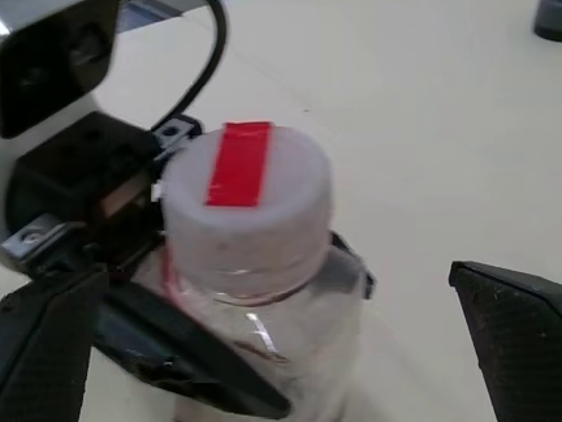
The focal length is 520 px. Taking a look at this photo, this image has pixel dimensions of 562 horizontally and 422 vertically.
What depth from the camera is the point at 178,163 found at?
0.409 feet

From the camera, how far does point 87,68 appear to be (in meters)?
0.148

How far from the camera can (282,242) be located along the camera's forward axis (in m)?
0.111

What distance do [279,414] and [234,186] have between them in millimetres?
58

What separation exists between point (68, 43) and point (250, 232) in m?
0.074

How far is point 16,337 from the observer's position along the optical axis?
2.57 inches

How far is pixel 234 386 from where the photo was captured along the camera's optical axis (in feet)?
0.406

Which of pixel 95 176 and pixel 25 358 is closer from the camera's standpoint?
pixel 25 358

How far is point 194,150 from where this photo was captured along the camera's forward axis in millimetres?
128

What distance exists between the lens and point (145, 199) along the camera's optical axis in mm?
170

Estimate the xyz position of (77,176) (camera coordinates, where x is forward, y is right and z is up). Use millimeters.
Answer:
(154, -63, 11)

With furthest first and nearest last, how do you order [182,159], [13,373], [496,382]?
[182,159] → [496,382] → [13,373]

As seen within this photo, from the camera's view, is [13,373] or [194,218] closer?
[13,373]

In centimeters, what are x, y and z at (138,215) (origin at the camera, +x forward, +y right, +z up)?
(17.1, -4.8, -0.2)

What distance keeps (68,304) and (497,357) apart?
0.235 feet

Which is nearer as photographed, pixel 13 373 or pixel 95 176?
pixel 13 373

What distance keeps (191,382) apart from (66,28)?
9.5 cm

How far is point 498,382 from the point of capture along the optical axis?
0.089 meters

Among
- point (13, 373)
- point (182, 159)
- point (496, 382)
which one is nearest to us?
point (13, 373)

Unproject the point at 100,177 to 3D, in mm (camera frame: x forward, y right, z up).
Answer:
(155, -56, 10)

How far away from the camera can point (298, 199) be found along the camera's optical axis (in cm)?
11.0

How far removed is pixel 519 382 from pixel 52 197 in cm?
13.0

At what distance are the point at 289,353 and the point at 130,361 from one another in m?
0.047
